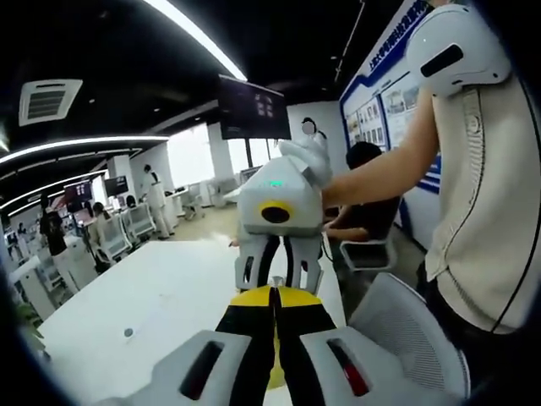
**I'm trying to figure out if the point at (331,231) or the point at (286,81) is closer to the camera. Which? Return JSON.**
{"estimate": "point at (331,231)"}

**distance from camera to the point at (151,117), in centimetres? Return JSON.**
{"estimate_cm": 325}

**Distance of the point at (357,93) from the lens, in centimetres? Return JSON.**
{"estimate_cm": 254}

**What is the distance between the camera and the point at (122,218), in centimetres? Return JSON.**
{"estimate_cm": 221}

